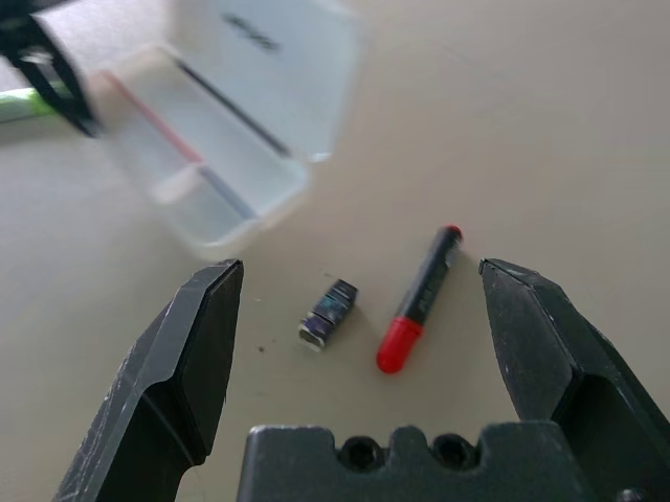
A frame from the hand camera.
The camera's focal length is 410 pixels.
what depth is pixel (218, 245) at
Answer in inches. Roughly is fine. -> 11 in
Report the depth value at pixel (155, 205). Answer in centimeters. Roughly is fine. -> 30 cm
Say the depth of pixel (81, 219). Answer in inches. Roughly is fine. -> 11 in
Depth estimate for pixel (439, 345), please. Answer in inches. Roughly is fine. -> 10 in
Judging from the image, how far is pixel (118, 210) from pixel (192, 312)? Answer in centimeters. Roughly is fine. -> 24 cm
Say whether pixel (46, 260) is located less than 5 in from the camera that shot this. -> no
